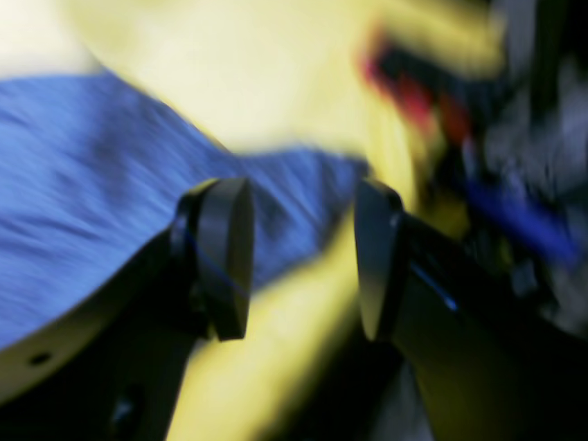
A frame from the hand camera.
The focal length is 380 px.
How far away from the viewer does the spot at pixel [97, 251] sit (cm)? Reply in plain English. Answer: From where the picture was taken, the spot at pixel [97, 251] is about 26.7 cm away.
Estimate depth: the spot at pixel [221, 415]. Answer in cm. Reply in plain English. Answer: In camera coordinates, the spot at pixel [221, 415] has a depth of 23.3 cm.
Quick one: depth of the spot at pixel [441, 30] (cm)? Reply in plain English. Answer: Seen from the camera, the spot at pixel [441, 30] lies at a depth of 23.3 cm.
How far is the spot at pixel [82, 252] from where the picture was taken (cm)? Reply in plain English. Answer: The camera's distance to the spot at pixel [82, 252] comes out to 26.8 cm.
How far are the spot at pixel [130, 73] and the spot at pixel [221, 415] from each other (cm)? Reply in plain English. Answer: The segment joining the spot at pixel [130, 73] and the spot at pixel [221, 415] has a length of 24.3 cm.
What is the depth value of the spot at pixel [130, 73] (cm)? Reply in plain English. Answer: Seen from the camera, the spot at pixel [130, 73] lies at a depth of 28.5 cm.
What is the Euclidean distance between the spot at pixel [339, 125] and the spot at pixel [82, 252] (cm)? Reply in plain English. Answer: As the crow flies, the spot at pixel [339, 125] to the spot at pixel [82, 252] is 19.2 cm.
